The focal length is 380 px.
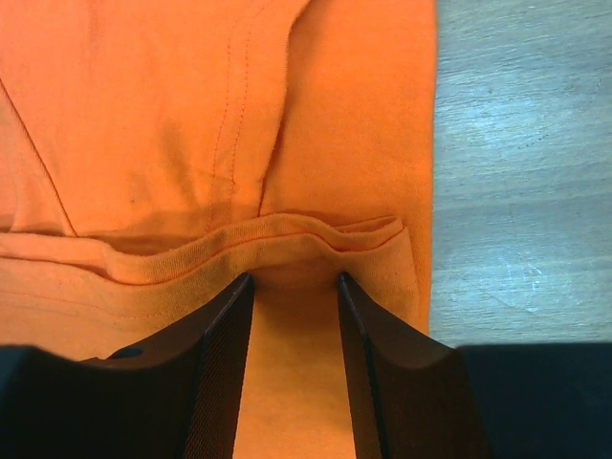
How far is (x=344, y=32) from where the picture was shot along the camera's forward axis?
128mm

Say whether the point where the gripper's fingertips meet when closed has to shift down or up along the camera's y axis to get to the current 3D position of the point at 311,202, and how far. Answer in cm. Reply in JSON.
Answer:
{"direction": "up", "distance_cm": 3.1}

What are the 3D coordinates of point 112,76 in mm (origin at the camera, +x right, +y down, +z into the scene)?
(-75, -59, 142)

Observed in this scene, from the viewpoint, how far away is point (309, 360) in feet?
0.509

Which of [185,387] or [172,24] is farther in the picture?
[172,24]

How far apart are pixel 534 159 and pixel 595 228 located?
0.112 ft

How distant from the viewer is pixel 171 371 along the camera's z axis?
0.064m

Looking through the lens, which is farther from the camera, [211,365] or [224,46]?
[224,46]

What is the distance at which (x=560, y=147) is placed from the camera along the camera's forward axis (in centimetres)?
13.1

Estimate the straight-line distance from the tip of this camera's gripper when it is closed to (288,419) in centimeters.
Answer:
6.4

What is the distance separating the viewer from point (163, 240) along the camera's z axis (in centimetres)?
15.1

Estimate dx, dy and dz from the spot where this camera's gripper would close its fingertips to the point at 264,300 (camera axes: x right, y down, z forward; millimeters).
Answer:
(-11, 8, 0)

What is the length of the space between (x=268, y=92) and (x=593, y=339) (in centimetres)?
15.5

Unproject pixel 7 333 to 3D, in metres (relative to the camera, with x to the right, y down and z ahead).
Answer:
(-0.141, 0.047, 0.173)

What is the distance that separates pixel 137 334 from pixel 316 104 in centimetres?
11.9

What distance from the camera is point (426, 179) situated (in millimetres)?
134

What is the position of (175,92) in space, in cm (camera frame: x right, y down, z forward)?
(-5.0, -5.2, 13.9)

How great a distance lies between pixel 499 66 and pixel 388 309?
9.4cm

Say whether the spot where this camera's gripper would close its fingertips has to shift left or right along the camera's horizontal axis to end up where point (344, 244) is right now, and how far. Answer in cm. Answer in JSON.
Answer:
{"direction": "right", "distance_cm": 1.9}

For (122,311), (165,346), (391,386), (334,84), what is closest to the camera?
(391,386)

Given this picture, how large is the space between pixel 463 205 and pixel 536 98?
4.4cm

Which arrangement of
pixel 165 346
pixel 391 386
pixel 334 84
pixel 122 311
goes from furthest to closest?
pixel 122 311 > pixel 334 84 > pixel 165 346 > pixel 391 386

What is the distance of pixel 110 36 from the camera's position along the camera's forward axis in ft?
0.457

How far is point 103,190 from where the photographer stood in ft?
0.492

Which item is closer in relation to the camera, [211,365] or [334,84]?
[211,365]

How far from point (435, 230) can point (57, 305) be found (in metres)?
0.163

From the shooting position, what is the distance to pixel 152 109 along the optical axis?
0.464 ft
